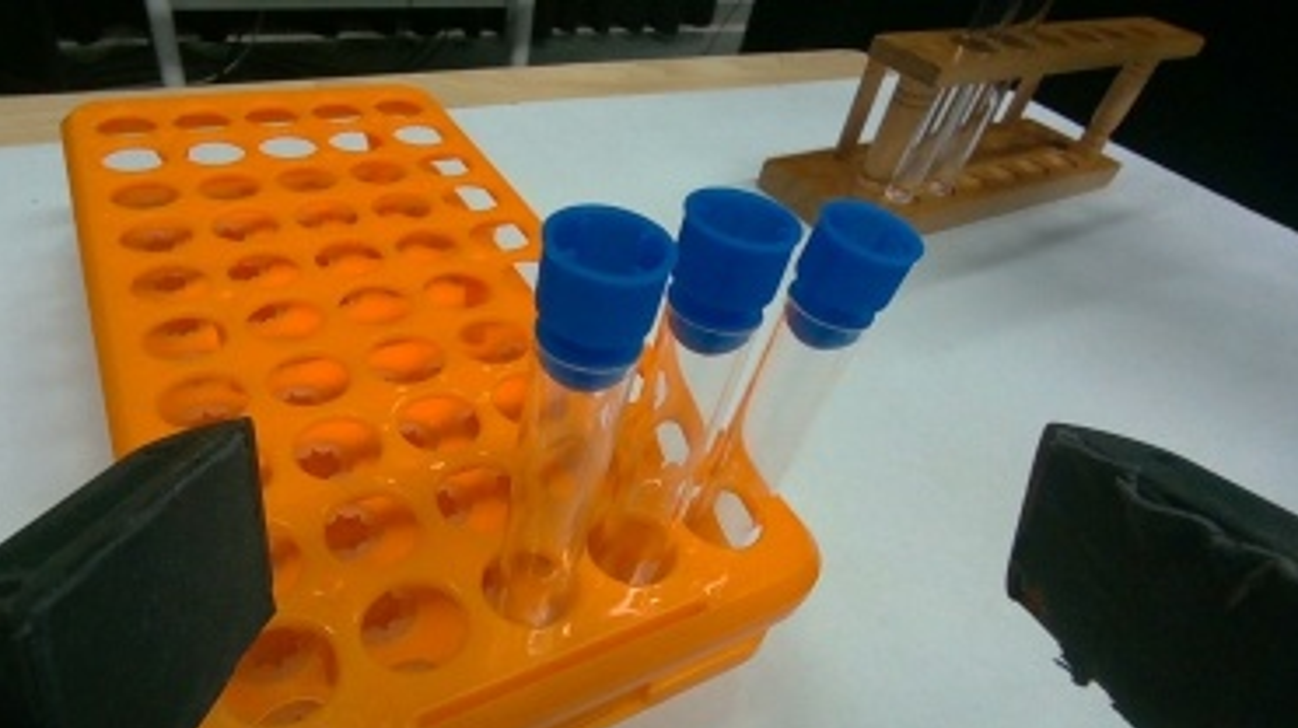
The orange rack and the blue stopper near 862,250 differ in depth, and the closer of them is the blue stopper.
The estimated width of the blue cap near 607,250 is 14 mm.
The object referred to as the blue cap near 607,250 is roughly 23 mm long.
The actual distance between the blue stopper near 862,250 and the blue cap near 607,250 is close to 43 mm.
